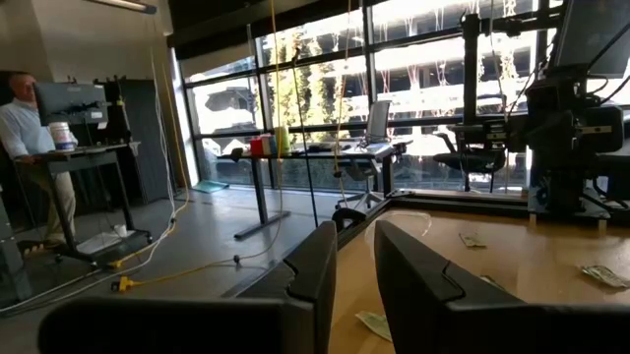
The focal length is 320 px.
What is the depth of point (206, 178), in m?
4.642
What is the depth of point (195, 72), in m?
4.256
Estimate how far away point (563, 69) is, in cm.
56.0
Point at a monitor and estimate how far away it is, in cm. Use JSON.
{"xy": [71, 102], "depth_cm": 238.1}
